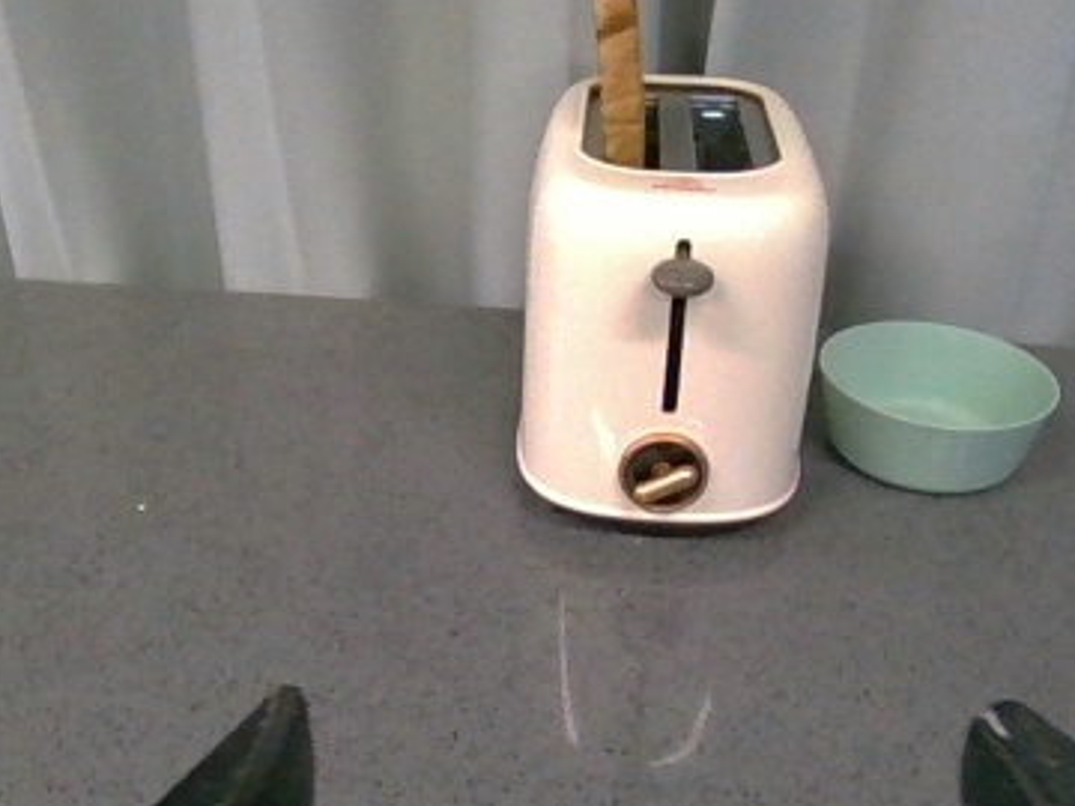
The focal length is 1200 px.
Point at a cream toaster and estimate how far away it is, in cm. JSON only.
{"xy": [676, 273], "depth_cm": 45.9}
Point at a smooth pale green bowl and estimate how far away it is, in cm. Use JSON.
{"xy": [966, 437], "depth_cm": 56.6}
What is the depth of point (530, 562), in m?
0.542
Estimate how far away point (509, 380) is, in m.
0.699
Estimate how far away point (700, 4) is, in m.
0.681
